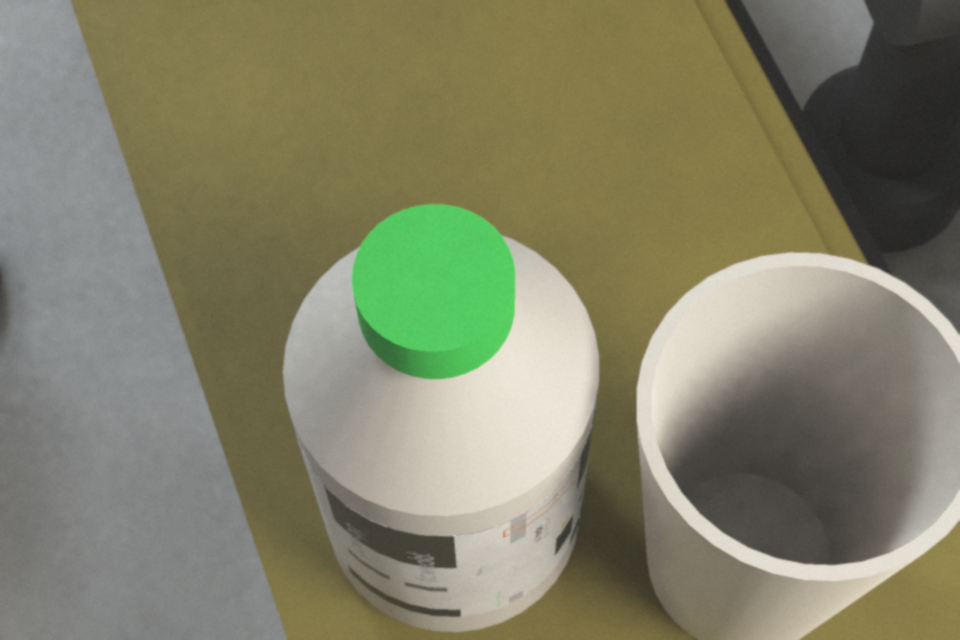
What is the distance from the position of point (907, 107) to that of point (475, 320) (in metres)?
0.315

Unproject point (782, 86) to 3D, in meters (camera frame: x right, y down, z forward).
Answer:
(0.104, -0.080, 0.563)

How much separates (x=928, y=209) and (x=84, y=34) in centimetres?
30.9

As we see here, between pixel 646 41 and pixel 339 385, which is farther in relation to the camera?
pixel 646 41

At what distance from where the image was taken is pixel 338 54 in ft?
1.575

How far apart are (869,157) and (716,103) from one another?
5.82 inches

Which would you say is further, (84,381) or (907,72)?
(84,381)

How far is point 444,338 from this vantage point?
294 millimetres

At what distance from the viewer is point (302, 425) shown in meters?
0.330

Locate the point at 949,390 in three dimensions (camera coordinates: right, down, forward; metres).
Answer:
(0.095, 0.014, 0.333)

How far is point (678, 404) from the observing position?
0.365 metres

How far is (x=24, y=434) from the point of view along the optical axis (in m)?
0.606

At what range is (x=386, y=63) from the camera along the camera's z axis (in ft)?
1.570

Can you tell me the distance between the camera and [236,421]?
432 mm

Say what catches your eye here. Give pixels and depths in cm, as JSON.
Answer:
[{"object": "cup", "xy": [794, 443], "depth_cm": 40.0}]

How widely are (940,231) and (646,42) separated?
0.202 metres

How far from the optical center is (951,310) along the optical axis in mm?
623

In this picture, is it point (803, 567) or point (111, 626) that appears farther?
point (111, 626)
